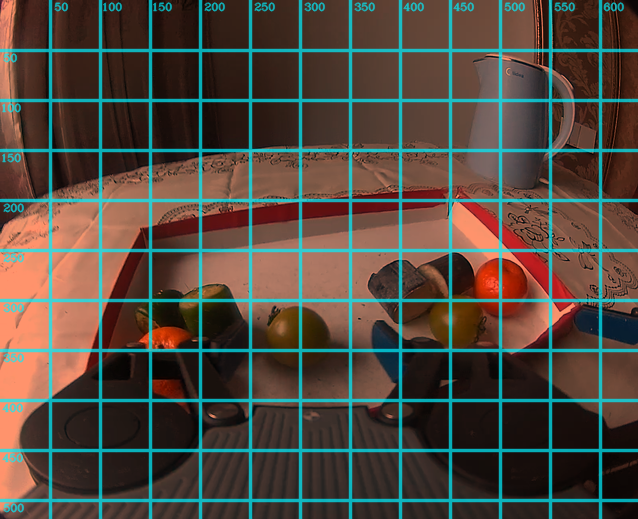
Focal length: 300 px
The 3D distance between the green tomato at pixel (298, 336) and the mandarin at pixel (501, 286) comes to 143 mm.
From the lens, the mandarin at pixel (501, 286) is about 177 mm away.
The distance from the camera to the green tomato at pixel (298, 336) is 144 mm.
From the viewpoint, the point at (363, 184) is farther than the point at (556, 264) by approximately 157 mm.
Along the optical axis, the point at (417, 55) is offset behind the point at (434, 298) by 666 mm.
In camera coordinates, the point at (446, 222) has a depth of 299 mm.
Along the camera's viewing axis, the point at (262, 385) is 155 mm out.
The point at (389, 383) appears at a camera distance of 155 mm.
